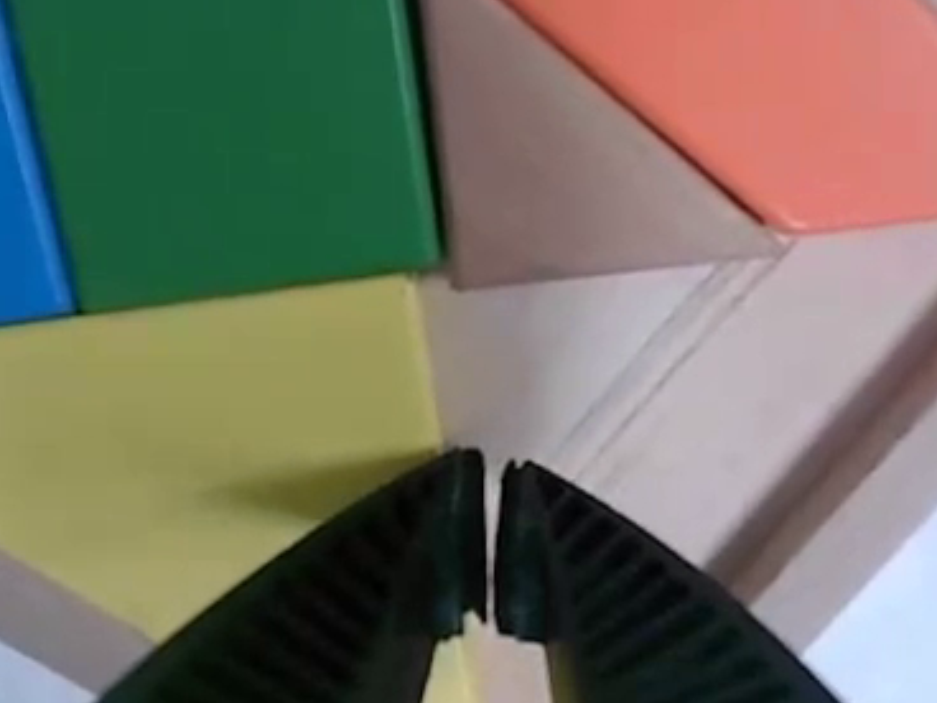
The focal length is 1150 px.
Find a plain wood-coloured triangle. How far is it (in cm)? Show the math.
Location: (561, 184)
Edge pixels: (452, 266), (602, 90)
Size in the image = √((602 − 452)² + (266 − 90)²) = 231 px
Physical size ≈ 2.3 cm
Distance = focal length × physical size ÷ size in the image = 1150 × 2.3 ÷ 231 = 11.5 cm
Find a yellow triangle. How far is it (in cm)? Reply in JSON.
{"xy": [143, 452], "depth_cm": 12.4}
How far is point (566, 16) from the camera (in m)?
0.11
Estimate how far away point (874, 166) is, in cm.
11.8
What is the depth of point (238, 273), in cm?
11.6
